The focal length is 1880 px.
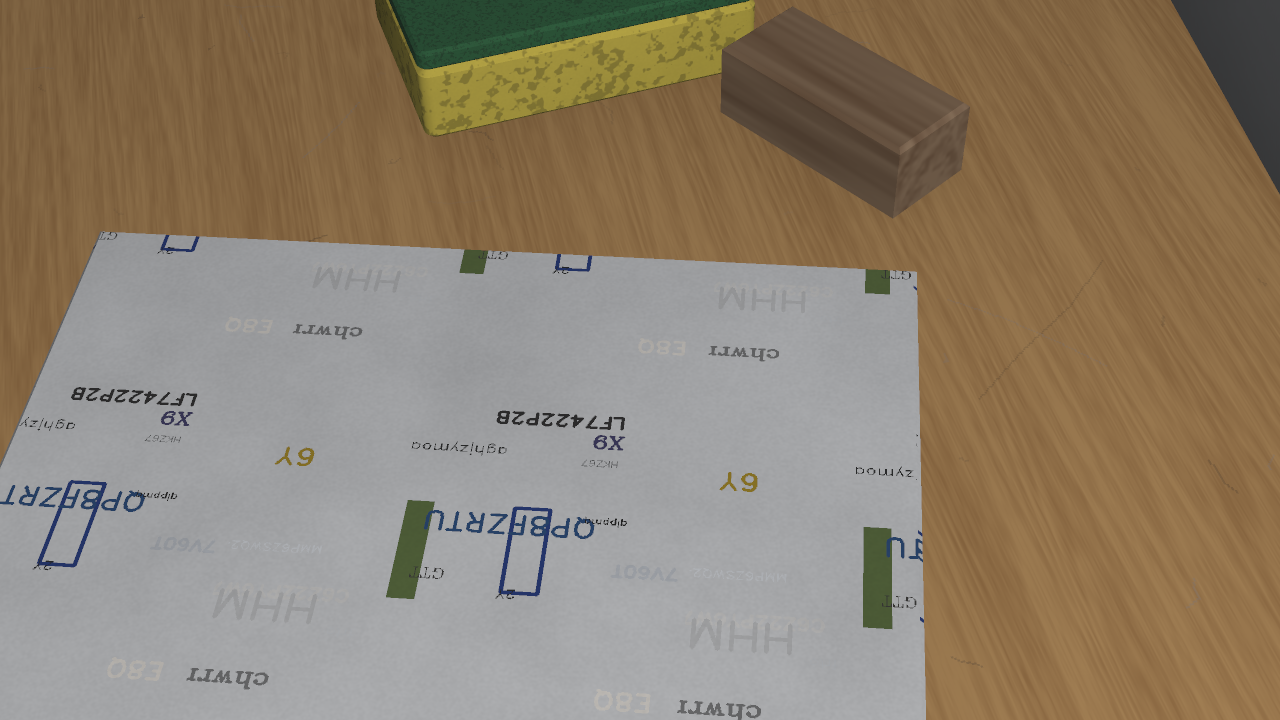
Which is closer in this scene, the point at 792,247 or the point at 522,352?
the point at 522,352

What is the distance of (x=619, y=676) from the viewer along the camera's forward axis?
0.314m

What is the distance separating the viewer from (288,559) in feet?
1.089

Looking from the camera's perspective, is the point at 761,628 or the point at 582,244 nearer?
the point at 761,628

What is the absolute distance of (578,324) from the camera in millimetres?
372

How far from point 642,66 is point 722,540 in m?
0.221

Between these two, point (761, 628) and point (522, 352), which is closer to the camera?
point (761, 628)

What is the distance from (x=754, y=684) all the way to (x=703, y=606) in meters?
0.018

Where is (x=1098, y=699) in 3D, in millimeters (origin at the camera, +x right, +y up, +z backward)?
(95, -70, -387)

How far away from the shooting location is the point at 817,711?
0.308 m

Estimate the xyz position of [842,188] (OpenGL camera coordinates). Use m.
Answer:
(0.054, 0.046, -0.501)

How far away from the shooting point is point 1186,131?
0.515 meters

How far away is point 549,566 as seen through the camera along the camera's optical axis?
12.99 inches

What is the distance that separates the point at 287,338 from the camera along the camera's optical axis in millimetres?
371

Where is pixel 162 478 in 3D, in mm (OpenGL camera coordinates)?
(-88, -22, -346)

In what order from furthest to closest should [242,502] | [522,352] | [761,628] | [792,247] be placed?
[792,247] > [522,352] > [242,502] > [761,628]

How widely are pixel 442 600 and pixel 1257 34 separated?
29.4 cm

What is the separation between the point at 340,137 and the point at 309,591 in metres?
0.219

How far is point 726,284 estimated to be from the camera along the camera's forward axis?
0.380 m

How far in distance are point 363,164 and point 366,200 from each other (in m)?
0.015

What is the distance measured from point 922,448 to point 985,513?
23 millimetres

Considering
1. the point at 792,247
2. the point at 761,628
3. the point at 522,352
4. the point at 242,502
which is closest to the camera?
the point at 761,628

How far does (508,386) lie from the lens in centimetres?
36.1
